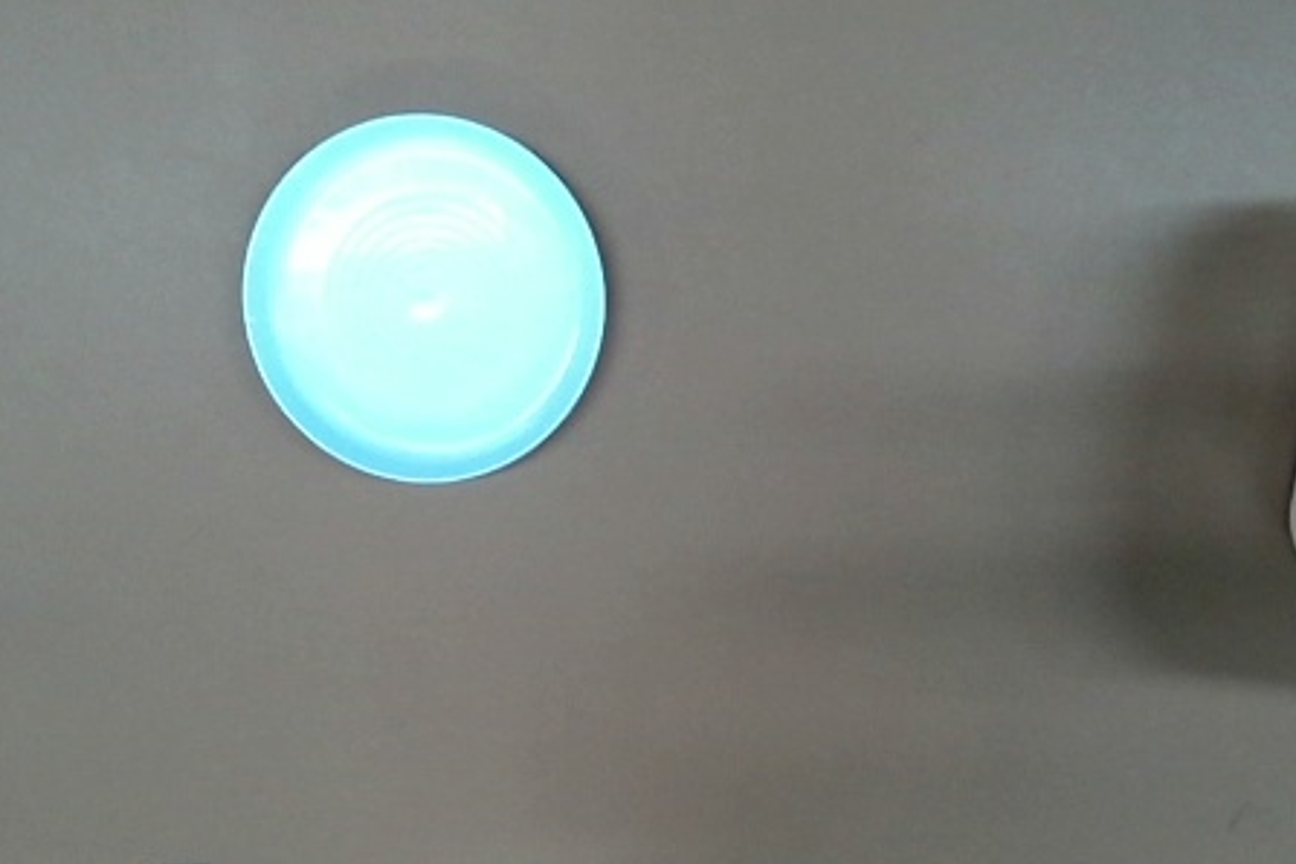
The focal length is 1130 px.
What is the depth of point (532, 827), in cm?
64.6
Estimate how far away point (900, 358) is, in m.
0.591
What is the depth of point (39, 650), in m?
0.631
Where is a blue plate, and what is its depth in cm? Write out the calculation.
Location: (421, 259)
Endpoints: (424, 114), (424, 482)
Size in the image = 482 − 114 = 368 px
True size ≈ 18.6 cm
Distance = focal length × true size ÷ size in the image = 1130 × 18.6 ÷ 368 = 57.1 cm
